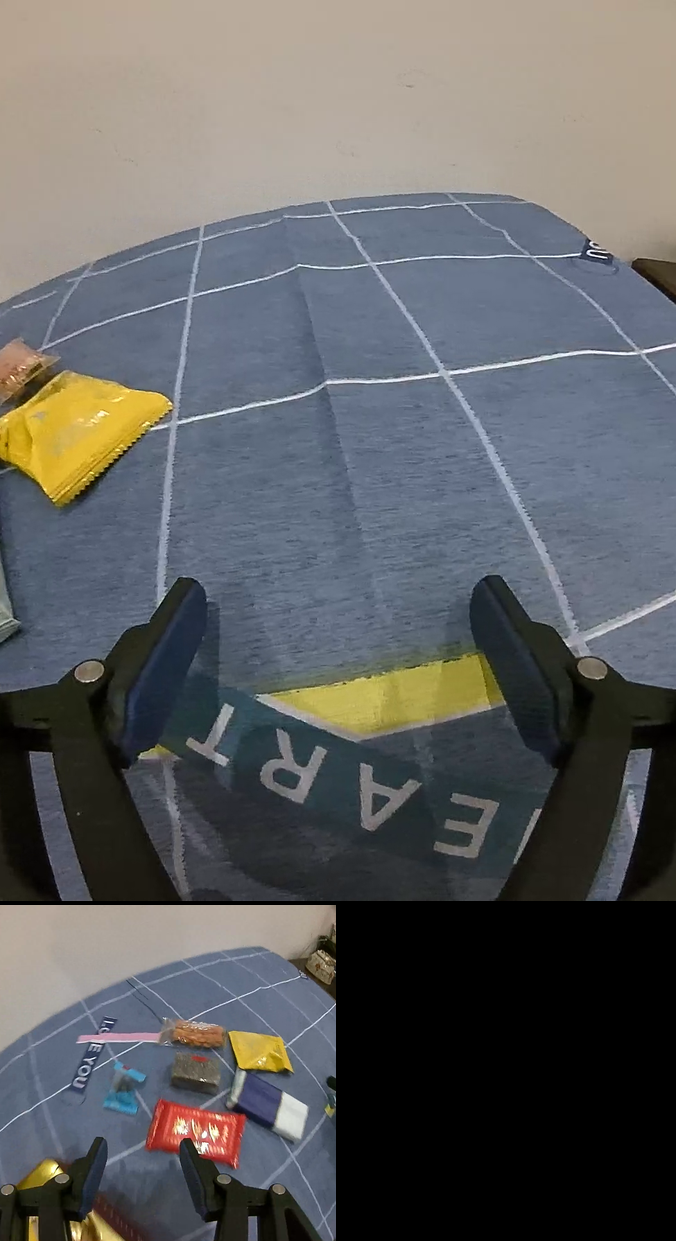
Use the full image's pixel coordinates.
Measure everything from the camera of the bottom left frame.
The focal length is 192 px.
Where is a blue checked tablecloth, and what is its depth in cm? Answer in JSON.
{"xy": [208, 1000], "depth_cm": 30.1}
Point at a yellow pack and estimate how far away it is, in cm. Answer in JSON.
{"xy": [258, 1051], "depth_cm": 22.3}
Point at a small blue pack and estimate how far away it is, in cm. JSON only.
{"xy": [124, 1090], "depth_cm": 22.8}
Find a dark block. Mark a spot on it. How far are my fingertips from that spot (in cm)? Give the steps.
Where the fingertips would meet: pixel (141, 1141), depth ≈ 13.1 cm
Dark block: pixel (195, 1073), depth ≈ 21.8 cm
Forward = object depth − fingertip depth = 21.8 − 13.1 = 8.7 cm
Right of the fingertips ≈ 6.2 cm
Down from the fingertips ≈ -5.5 cm
Straight-line distance = √(forward² + right² + down²) = √(8.7² + 6.2² + (-5.5)²) = 12.0 cm
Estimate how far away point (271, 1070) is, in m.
0.224
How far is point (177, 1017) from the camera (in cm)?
29.1
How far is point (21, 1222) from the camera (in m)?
0.053
